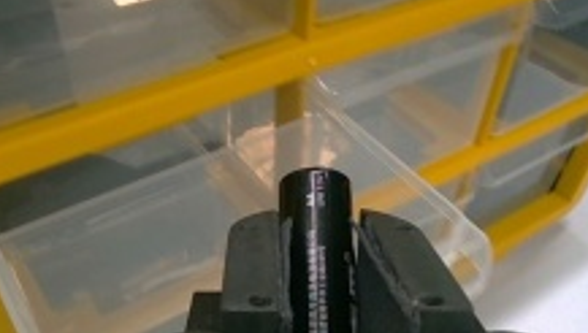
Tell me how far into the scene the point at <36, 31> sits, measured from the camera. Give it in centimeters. about 15.2 centimeters
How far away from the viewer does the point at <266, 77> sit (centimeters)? about 19.8 centimeters
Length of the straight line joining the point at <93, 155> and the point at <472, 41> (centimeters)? about 16.0 centimeters
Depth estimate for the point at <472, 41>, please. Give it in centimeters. about 25.4 centimeters
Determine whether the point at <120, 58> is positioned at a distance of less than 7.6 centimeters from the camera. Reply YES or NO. NO
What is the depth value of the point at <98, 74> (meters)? about 0.168 meters
